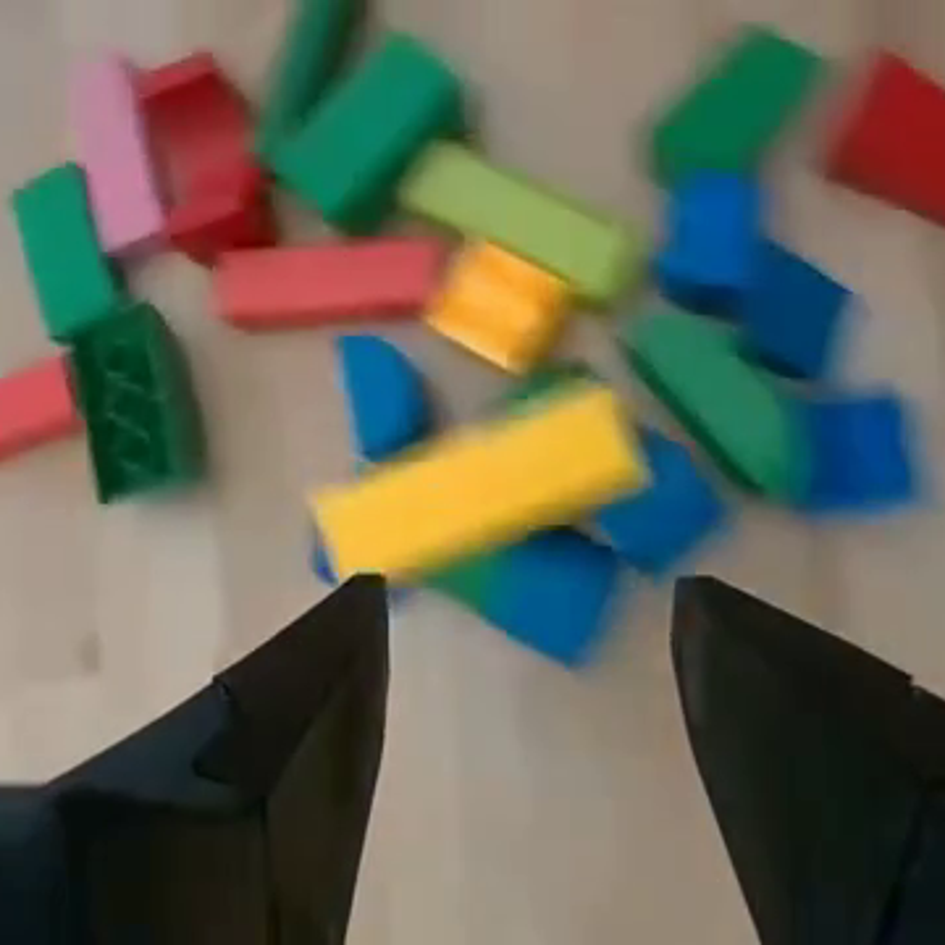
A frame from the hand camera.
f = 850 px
The yellow long block at [484, 479] is how far from the camera? Reply in plain English.
The distance between the lens and the yellow long block at [484, 479] is 23.6 centimeters.

Gripper aimed at the yellow long block at [484, 479], within 1.4 centimeters? Write 1 for yes and 0 for no.
0

